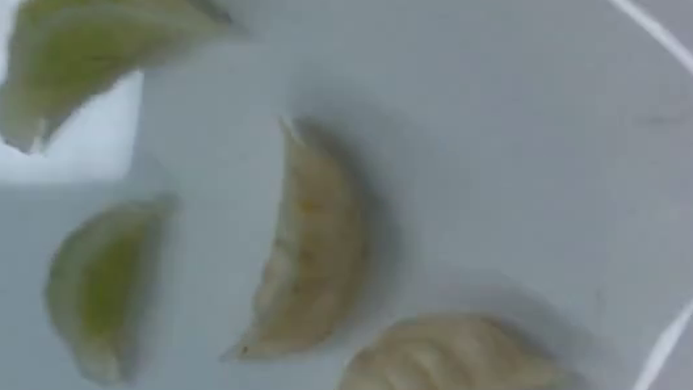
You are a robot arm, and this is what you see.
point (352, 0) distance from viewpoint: 11.3 in.
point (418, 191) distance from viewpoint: 11.6 in.
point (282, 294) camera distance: 11.4 in.
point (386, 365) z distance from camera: 11.7 in.
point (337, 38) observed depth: 11.4 in.
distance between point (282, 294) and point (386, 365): 1.3 in.
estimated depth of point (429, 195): 11.6 in.
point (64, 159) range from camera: 11.9 in.
